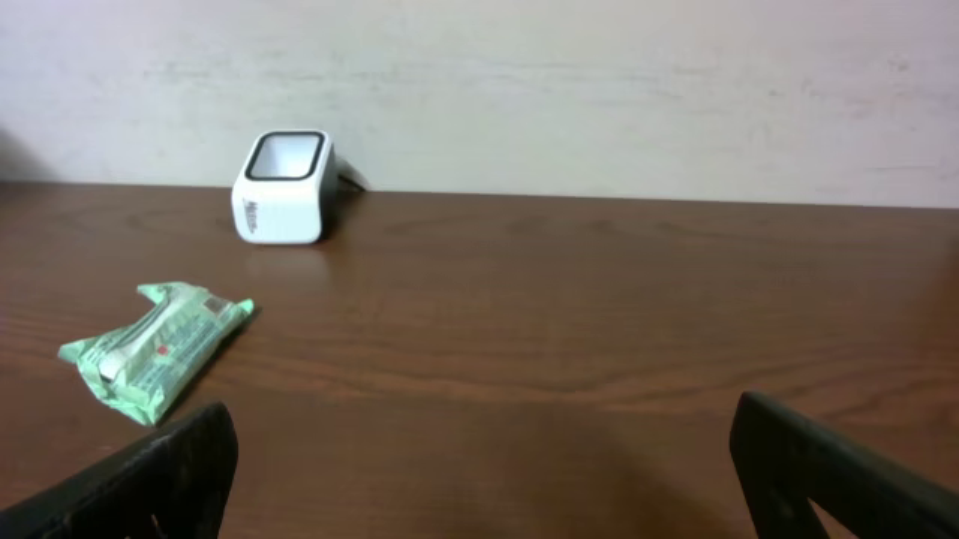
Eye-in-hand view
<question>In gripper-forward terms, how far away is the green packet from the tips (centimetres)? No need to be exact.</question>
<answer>17</answer>
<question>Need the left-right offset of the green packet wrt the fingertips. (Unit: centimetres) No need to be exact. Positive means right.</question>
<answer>-21</answer>
